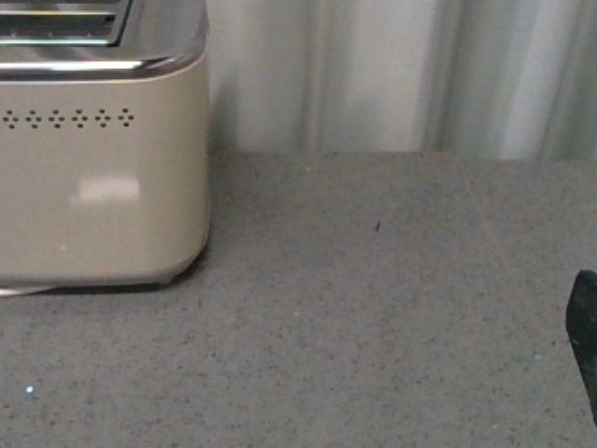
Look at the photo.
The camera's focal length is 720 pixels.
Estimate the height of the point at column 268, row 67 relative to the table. Its height is 78 millimetres.
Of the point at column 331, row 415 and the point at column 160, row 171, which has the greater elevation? It's the point at column 160, row 171.
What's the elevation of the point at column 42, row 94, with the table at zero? Its height is 165 millimetres.
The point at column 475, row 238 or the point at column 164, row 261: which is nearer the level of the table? It's the point at column 475, row 238.
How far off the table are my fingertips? The tips are 284 millimetres up.
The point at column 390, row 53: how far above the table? It's 95 millimetres up.
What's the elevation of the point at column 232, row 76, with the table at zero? Its height is 70 millimetres.
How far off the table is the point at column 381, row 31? It's 113 millimetres up.
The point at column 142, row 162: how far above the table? It's 116 millimetres up.
